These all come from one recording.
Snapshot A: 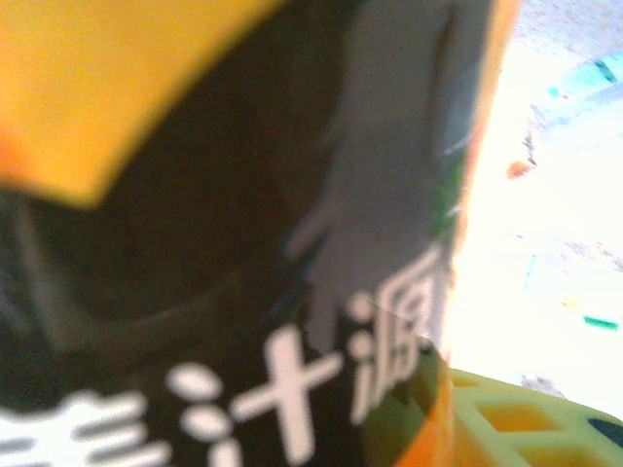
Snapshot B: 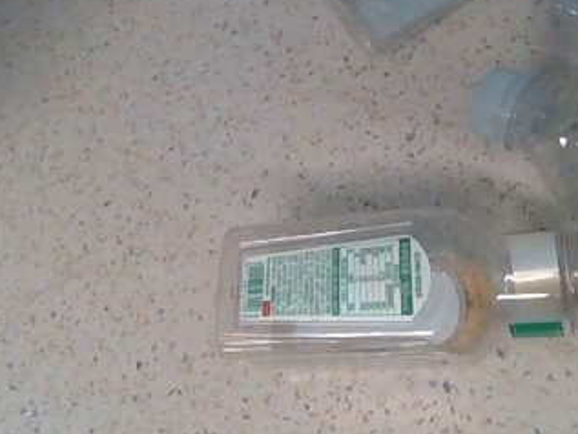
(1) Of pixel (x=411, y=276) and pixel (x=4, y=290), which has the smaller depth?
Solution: Pixel (x=411, y=276).
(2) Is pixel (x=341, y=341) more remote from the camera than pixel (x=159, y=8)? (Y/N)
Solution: N.
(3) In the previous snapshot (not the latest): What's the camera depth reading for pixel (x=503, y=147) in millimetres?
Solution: 389 millimeters.
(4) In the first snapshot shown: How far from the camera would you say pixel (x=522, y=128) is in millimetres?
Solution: 386 millimeters.
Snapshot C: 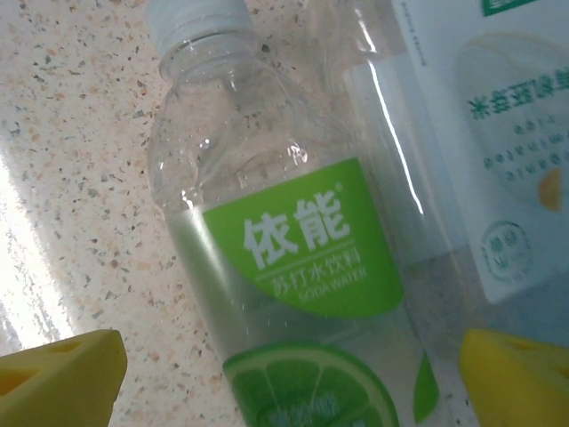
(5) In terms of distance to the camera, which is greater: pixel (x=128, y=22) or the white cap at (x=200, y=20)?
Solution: Pixel (x=128, y=22).
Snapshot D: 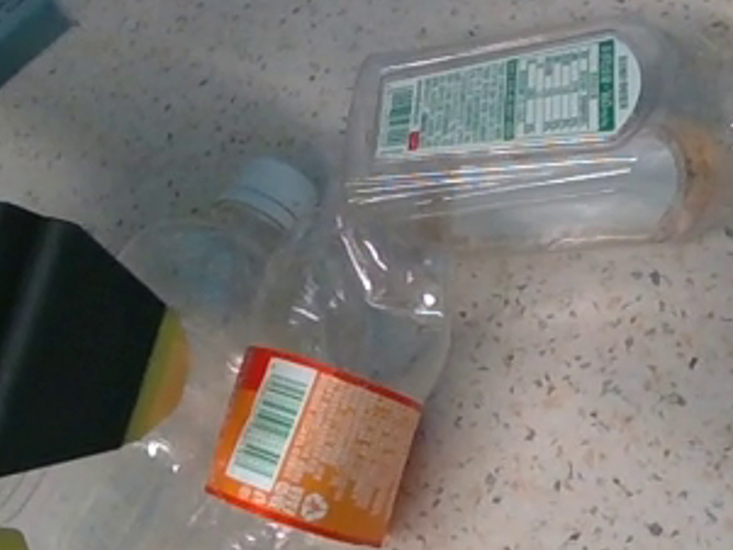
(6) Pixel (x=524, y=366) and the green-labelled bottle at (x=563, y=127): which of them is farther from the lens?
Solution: Pixel (x=524, y=366).
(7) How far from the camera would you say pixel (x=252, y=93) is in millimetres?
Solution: 392 millimeters.
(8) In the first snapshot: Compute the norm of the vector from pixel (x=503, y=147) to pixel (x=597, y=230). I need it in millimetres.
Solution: 127 millimeters.
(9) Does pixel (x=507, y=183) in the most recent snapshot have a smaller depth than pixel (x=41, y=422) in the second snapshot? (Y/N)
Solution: Y.
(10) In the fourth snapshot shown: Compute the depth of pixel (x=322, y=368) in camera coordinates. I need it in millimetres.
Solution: 255 millimeters.
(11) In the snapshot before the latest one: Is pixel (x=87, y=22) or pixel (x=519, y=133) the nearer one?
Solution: Pixel (x=519, y=133).
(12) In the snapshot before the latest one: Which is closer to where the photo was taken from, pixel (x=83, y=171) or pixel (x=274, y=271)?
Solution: Pixel (x=274, y=271).
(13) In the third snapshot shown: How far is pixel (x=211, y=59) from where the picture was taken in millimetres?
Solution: 98 millimeters.
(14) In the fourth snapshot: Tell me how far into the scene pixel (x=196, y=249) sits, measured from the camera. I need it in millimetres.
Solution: 311 millimeters.
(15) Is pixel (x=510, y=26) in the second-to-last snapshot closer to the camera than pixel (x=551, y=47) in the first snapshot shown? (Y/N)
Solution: Y.
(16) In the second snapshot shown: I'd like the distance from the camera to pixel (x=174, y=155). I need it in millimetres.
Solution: 402 millimeters.
